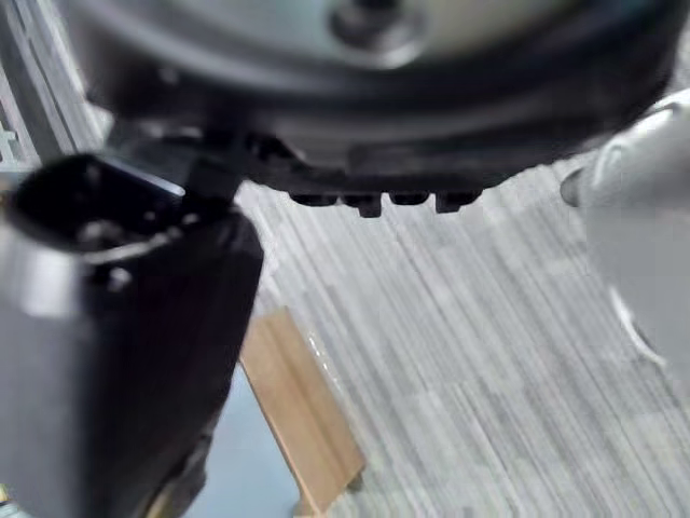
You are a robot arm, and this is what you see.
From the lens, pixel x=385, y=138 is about 5 centimeters away.
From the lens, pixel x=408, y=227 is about 77 centimeters away.
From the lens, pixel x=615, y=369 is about 61 centimeters away.
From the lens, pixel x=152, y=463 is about 7 centimeters away.
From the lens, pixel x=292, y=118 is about 5 centimeters away.
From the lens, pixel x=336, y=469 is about 96 centimeters away.
